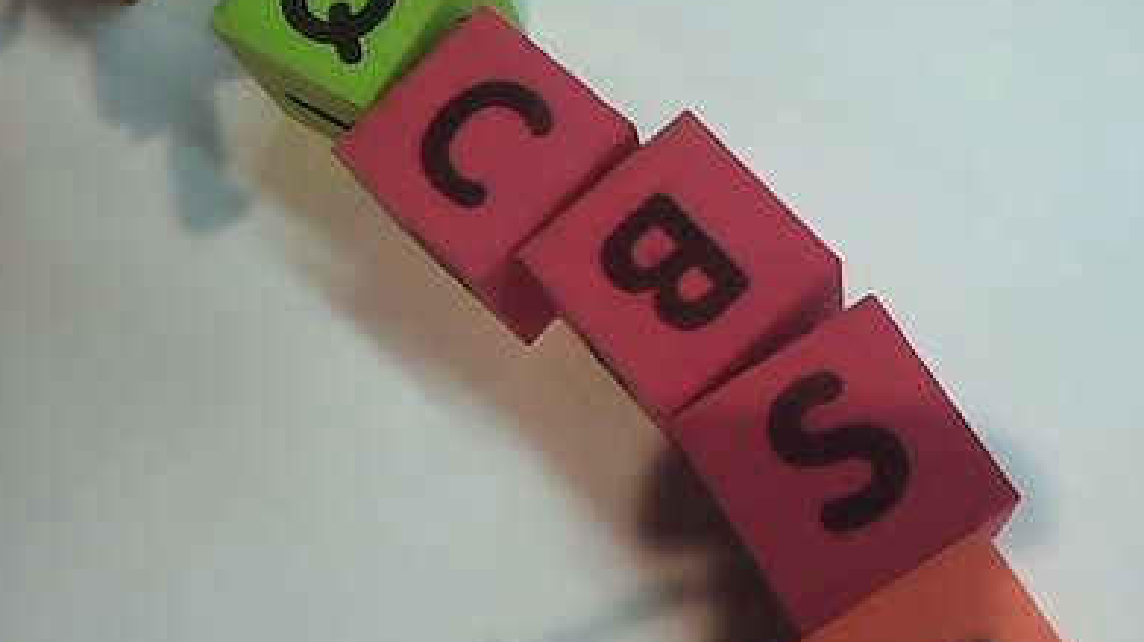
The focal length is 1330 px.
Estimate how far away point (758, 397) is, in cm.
27.3
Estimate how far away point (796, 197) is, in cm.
34.1
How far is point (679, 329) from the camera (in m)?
0.28
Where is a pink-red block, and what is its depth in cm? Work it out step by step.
Location: (482, 139)
Endpoints: (429, 247), (583, 86)
Apparent size = √((583 - 429)² + (247 - 86)²) = 223 px
True size ≈ 5.1 cm
Depth = focal length × true size / apparent size = 1330 × 5.1 / 223 = 30.4 cm
